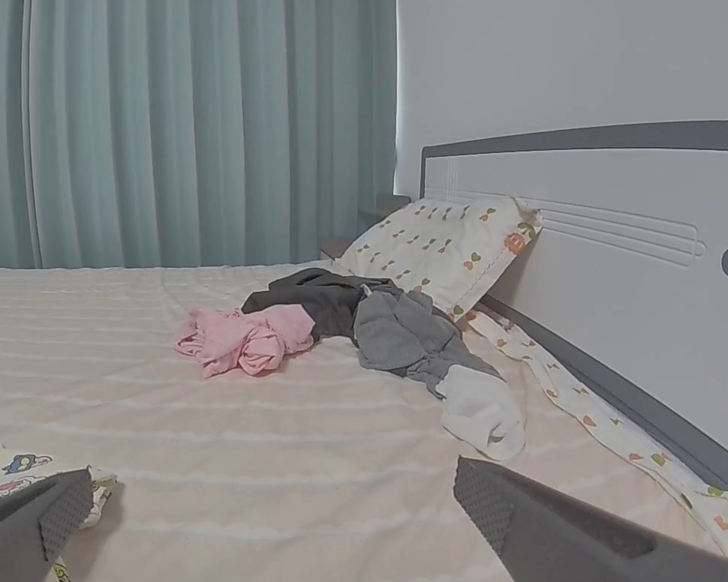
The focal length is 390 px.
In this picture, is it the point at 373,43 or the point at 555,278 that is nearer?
the point at 555,278

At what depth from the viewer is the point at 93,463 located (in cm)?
38.1

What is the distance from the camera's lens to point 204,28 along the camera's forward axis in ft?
4.420

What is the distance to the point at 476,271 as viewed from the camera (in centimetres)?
89.0

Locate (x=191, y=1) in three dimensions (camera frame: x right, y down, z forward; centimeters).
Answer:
(-66.3, -124.5, 128.8)

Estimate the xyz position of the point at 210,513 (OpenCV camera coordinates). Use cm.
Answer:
(-15.2, 24.0, 35.7)

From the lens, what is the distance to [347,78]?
1.650 metres

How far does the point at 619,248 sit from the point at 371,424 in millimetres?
533

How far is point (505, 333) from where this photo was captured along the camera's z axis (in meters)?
0.871

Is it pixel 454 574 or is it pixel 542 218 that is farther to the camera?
pixel 542 218

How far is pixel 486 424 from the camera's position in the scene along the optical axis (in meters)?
0.532

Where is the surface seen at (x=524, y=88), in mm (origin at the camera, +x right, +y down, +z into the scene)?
(417, -485, 892)

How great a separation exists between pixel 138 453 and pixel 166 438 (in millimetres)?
46

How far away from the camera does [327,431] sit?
523 mm

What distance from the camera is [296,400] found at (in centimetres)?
58.9

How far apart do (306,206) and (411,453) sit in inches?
56.97

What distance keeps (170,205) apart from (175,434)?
133.4 cm

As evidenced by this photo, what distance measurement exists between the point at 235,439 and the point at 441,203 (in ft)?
3.219

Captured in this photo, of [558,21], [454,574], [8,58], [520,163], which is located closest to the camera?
[454,574]

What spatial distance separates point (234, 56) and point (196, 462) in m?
1.587

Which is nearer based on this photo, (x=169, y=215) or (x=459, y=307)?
(x=459, y=307)

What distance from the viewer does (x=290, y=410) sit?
563 millimetres

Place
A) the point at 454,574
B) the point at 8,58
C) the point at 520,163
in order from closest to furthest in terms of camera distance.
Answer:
the point at 454,574 < the point at 520,163 < the point at 8,58
